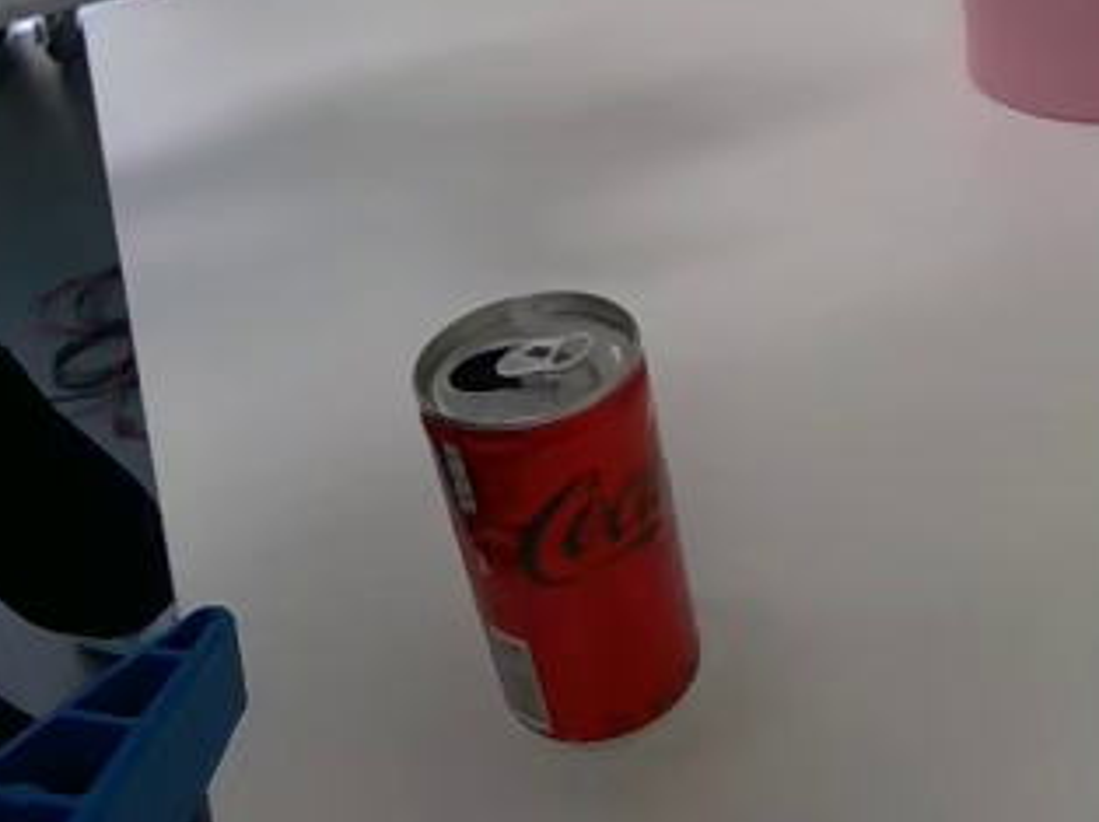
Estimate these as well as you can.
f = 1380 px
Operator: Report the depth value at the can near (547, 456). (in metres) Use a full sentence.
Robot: The can near (547, 456) appears at a camera distance of 0.293 metres.
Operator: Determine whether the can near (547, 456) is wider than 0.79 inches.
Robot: yes
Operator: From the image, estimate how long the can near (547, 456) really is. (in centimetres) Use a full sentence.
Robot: The estimate for the length of the can near (547, 456) is 10.9 centimetres.
